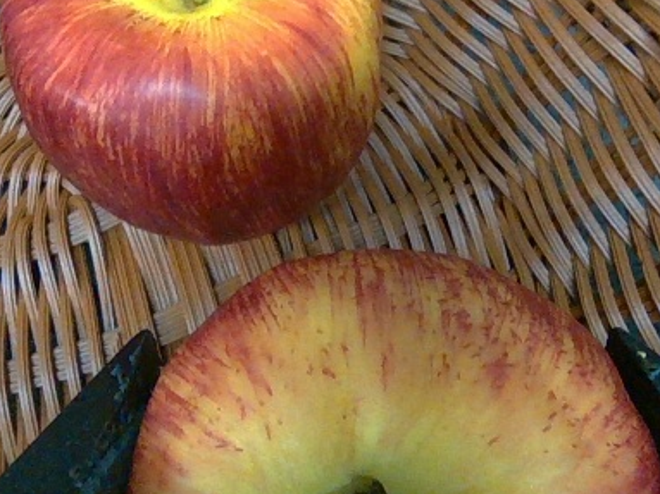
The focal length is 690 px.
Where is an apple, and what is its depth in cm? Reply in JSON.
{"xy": [385, 424], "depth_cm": 7.0}
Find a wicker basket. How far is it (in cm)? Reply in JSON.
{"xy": [591, 135], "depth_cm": 15.4}
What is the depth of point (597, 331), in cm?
15.5
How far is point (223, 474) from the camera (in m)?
0.070
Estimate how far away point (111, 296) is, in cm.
16.9
